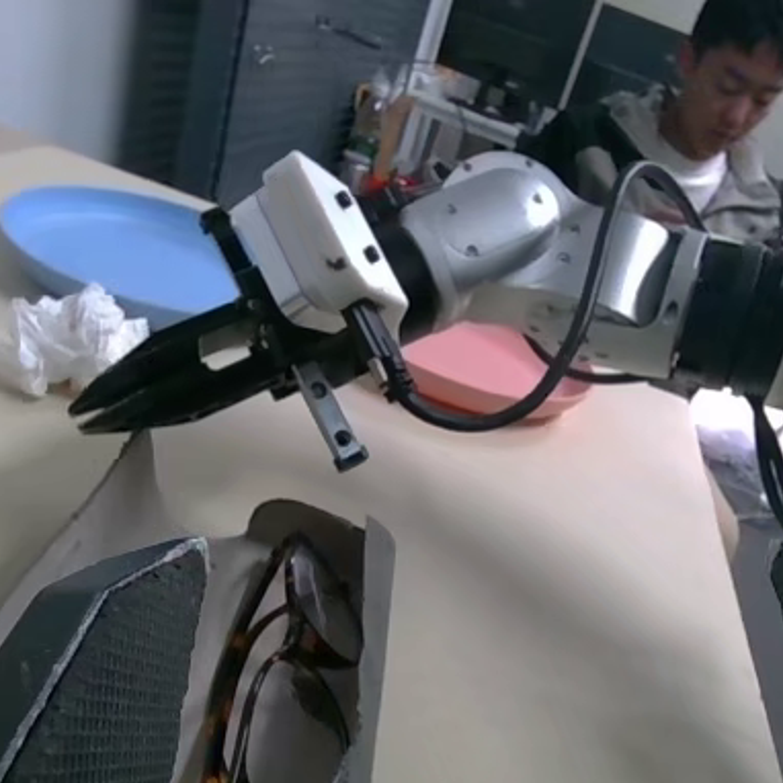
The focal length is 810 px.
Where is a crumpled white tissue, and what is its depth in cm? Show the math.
Pixel: (54, 335)
Edges: (17, 390), (102, 290)
Size in pixels = sqrt((102 - 17)**2 + (390 - 290)**2) = 131 px
Real size ~ 6.5 cm
Depth = focal length * real size / size in pixels = 810 * 6.5 / 131 = 40.2 cm
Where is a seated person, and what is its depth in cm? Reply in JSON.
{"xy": [722, 95], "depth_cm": 108.8}
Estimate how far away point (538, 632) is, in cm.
34.6
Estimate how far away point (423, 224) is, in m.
0.309
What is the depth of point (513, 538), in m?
0.404
